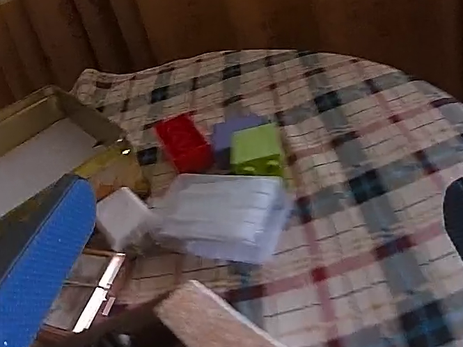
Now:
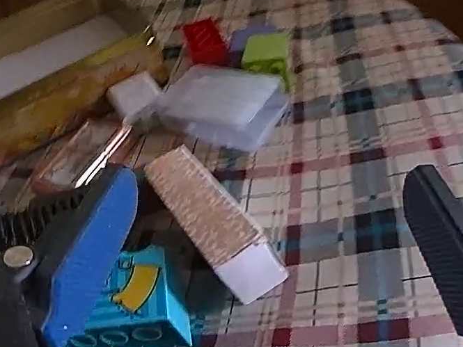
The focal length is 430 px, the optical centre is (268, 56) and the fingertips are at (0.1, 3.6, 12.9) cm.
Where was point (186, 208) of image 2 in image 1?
out of view
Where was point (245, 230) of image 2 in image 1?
out of view
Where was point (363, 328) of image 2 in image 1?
out of view
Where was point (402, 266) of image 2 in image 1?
out of view
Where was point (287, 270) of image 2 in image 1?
out of view
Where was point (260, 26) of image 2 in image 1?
[240, 116]
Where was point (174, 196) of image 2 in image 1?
[201, 342]
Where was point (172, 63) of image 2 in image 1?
[151, 170]
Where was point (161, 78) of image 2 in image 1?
[143, 190]
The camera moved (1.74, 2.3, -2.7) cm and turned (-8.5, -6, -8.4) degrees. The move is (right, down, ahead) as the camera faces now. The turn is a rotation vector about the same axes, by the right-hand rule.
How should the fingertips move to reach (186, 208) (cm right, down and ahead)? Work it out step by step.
In image 1: out of view, so can't triangulate
Depth by eye ≈ 17.9 cm
Right of the camera ≈ -3.6 cm
Down from the camera ≈ 6.7 cm
From the fingertips = (right, down, depth) - fingertips = (-3.6, 6.7, 17.9) - (0.1, 3.6, 12.9) = (-3.7, 3.1, 5.0) cm
Is that point where the fingertips would close? no
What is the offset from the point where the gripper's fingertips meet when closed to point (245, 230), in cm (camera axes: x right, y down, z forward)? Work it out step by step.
In image 1: out of view, so can't triangulate
Depth by eye ≈ 16.2 cm
Right of the camera ≈ -0.9 cm
Down from the camera ≈ 7.0 cm
From the fingertips = (right, down, depth) - fingertips = (-0.9, 7.0, 16.2) - (0.1, 3.6, 12.9) = (-1.0, 3.4, 3.3) cm
Is that point where the fingertips would close? no
